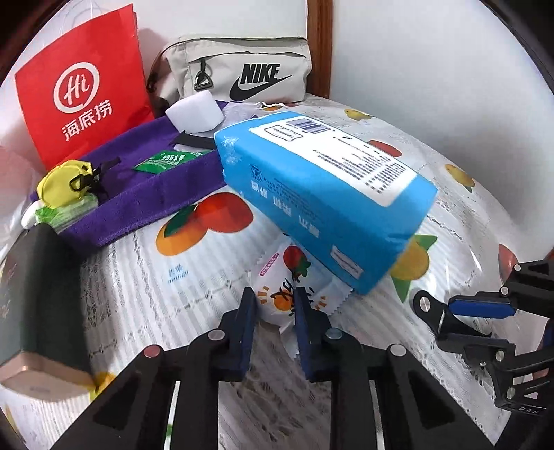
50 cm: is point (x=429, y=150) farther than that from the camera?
nope
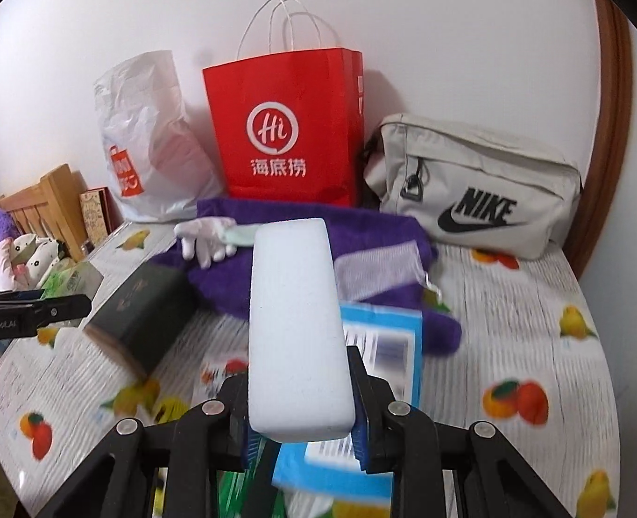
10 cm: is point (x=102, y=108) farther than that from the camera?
yep
